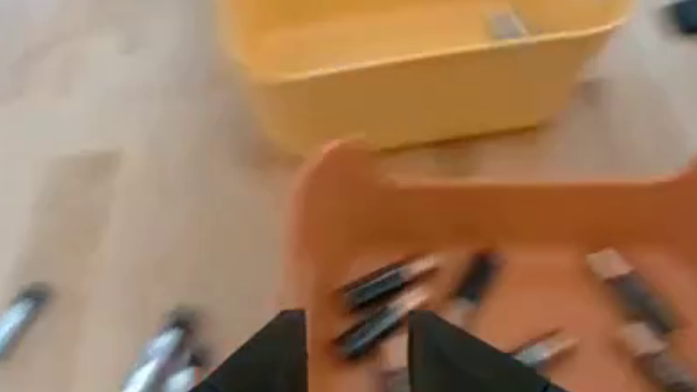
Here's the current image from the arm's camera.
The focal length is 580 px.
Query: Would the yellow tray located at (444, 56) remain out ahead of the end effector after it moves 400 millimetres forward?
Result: No.
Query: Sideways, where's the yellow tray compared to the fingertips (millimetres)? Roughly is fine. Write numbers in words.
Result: Fifty millimetres to the right.
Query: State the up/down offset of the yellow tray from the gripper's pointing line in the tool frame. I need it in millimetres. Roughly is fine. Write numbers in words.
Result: Forty-three millimetres up.
